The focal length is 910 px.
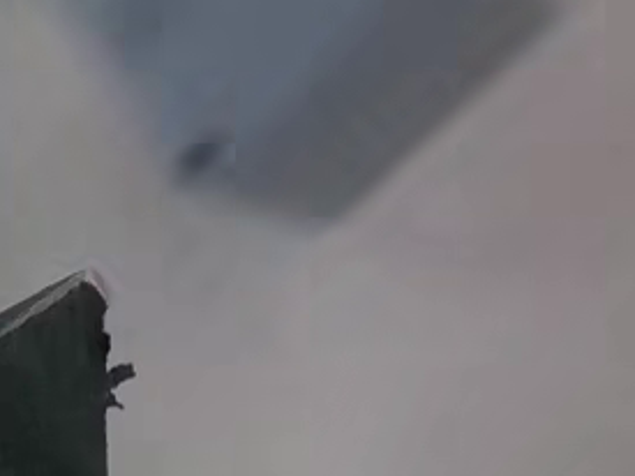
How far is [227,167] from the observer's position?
0.477 ft

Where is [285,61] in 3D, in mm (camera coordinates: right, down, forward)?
(-5, -27, 140)

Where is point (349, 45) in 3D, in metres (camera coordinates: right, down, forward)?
(0.005, -0.030, 0.138)

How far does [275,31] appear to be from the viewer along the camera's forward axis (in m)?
0.14

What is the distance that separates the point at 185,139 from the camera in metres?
0.14

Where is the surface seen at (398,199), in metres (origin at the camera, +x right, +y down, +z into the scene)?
(0.016, -0.008, 0.183)

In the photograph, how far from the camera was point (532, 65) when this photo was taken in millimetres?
180

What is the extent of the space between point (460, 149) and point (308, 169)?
37 mm

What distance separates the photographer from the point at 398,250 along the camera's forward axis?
181 millimetres

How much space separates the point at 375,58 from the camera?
146mm

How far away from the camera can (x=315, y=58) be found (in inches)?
5.45

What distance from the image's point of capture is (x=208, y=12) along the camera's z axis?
145mm

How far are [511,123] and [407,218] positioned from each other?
0.03 metres

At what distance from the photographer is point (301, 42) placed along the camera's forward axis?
0.458 ft
